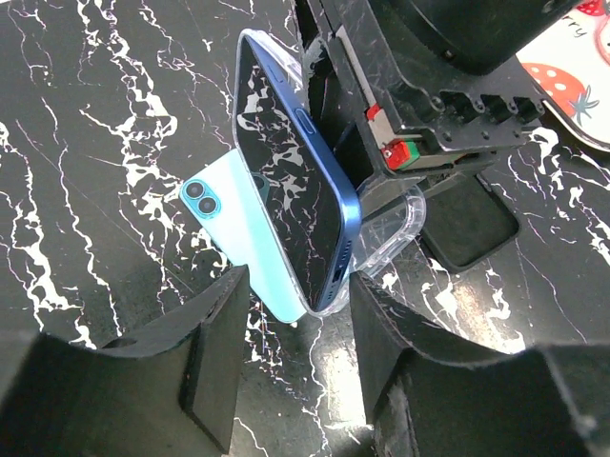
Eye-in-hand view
Looking at the image, is the phone case seen at (566, 59) situated on the gripper's left or right?
right
In gripper-forward terms, how far away is the blue phone seen at (312, 205) from the tips?
0.7 inches
Gripper aimed at the blue phone seen at (312, 205), within 0.6 inches?
no
The phone case seen at (566, 59): how far in front of the fingers, along the direction the hand points?
11.4 inches
